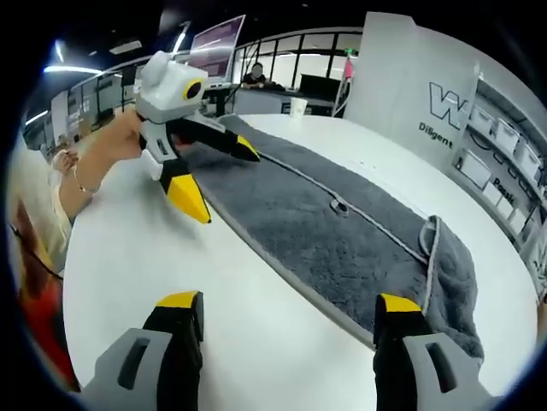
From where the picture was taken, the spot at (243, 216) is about 20.0 cm away.
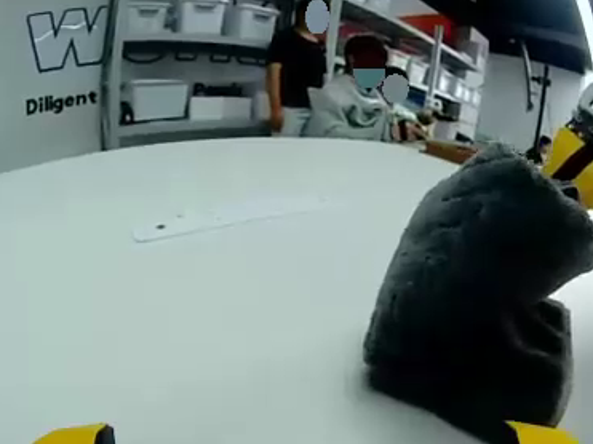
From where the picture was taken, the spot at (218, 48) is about 228.4 cm away.
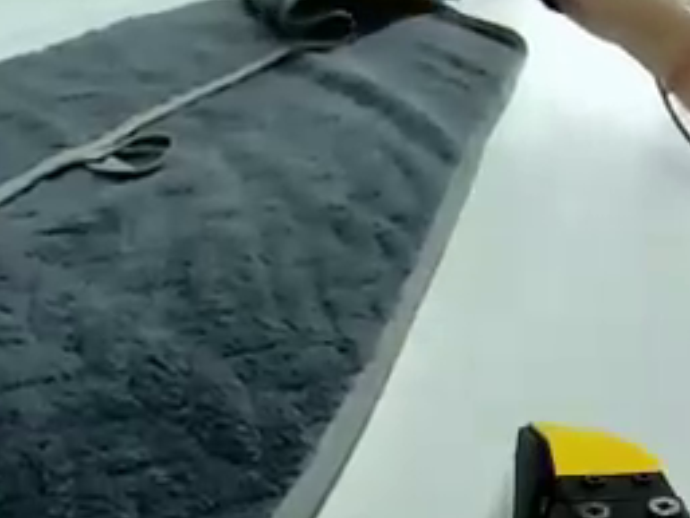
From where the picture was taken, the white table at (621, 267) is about 23.6 cm away.
